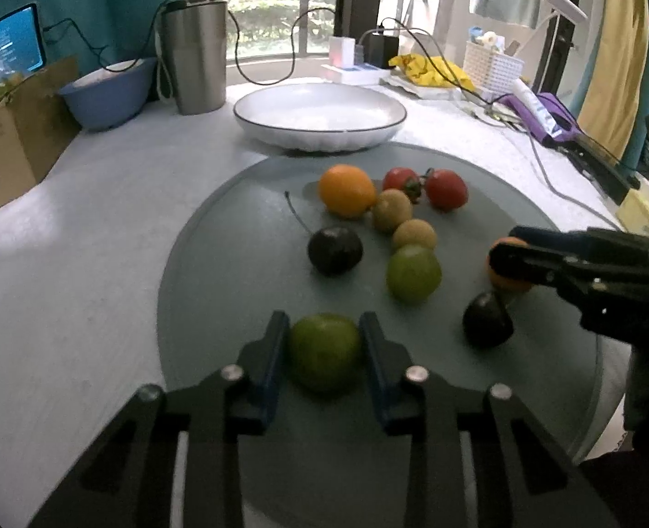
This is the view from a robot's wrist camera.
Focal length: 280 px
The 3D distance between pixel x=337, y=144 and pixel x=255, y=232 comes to 10.1 cm.
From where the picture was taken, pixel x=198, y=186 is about 20.0 cm away.
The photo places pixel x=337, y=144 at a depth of 21.0 cm.
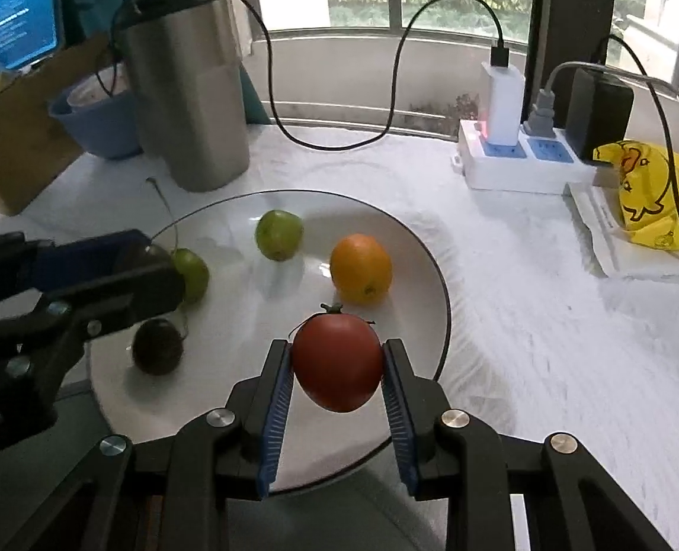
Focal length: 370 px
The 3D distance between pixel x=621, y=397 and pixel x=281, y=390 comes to 16.8 cm.
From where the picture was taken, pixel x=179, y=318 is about 19.1 cm away.
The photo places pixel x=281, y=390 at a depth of 9.6 cm.
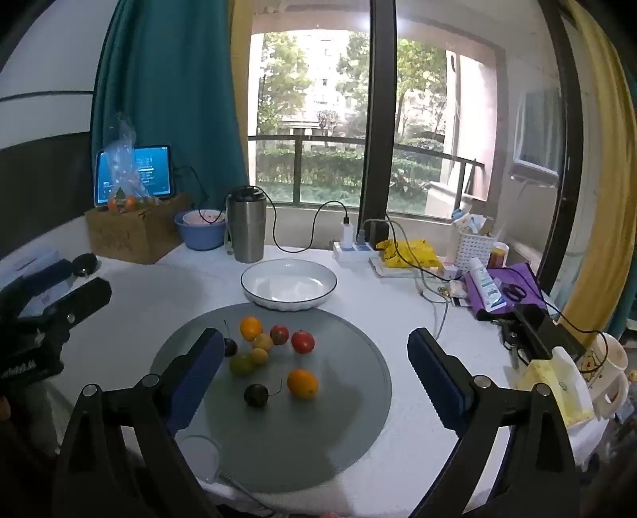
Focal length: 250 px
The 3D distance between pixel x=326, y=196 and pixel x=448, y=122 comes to 141.3 cm.
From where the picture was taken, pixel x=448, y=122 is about 180.1 cm away.
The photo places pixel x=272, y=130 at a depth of 181.4 cm.
